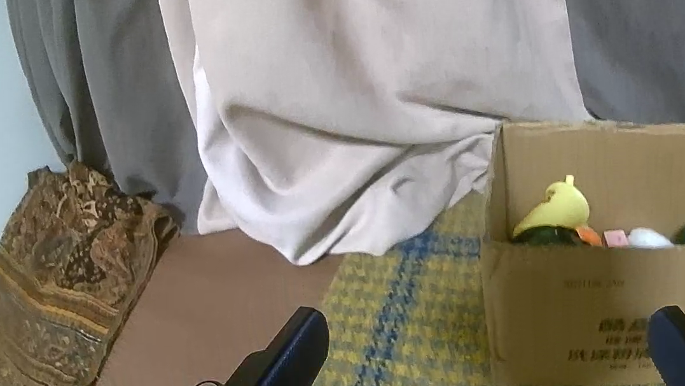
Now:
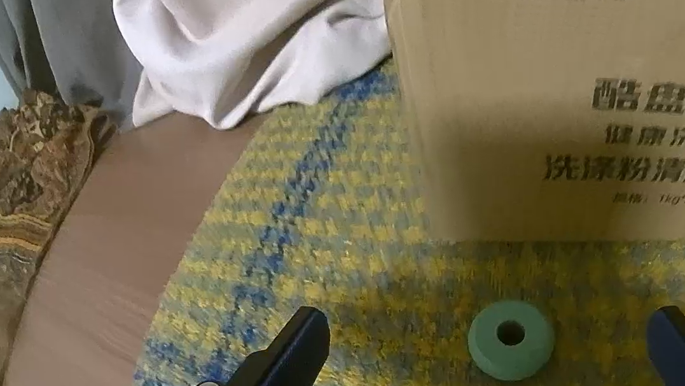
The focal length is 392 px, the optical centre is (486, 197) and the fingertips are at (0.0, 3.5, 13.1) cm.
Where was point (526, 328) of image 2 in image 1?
out of view
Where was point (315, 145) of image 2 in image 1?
[390, 298]
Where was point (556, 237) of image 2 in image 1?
[572, 384]
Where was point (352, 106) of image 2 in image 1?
[415, 263]
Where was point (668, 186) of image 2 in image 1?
[644, 360]
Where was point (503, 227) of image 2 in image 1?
[539, 380]
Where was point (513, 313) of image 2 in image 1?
out of view
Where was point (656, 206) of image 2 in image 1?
[636, 369]
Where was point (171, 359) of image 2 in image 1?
out of view
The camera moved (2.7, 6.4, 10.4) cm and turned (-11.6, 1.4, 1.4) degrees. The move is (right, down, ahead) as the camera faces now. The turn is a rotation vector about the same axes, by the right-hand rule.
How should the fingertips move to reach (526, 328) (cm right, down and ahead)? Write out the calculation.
In image 1: out of view, so can't triangulate
Estimated depth: about 15.1 cm
Right of the camera: about 1.6 cm
Down from the camera: about 5.3 cm
From the fingertips = (right, down, depth) - fingertips = (1.6, 5.3, 15.1) - (0.0, 3.5, 13.1) = (1.6, 1.8, 2.0) cm
Would closing now pinch that exact spot? no
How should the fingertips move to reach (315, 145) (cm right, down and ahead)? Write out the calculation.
In image 1: (390, 298)
Lens distortion: too large to triangulate
Estimated depth: about 27.1 cm
Right of the camera: about -12.8 cm
Down from the camera: about -3.9 cm
From the fingertips = (right, down, depth) - fingertips = (-12.8, -3.9, 27.1) - (0.0, 3.5, 13.1) = (-12.8, -7.4, 14.0) cm
Would closing now pinch that exact spot? no
